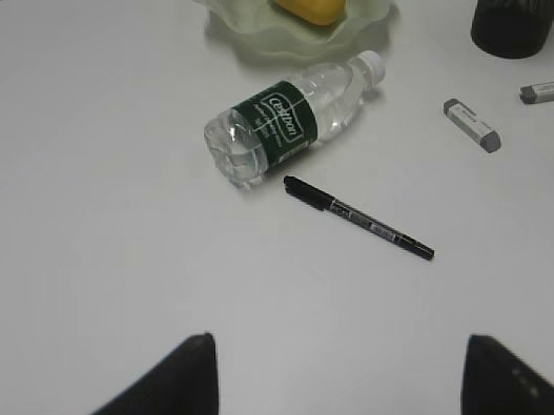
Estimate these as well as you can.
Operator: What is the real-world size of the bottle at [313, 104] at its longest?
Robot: Roughly 6.9 inches at its longest.
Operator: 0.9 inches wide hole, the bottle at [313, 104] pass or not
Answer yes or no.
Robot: No.
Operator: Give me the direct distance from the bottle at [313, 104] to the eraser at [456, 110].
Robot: Somewhere around 5.4 inches.
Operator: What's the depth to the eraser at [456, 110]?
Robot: Its depth is about 18.8 inches.
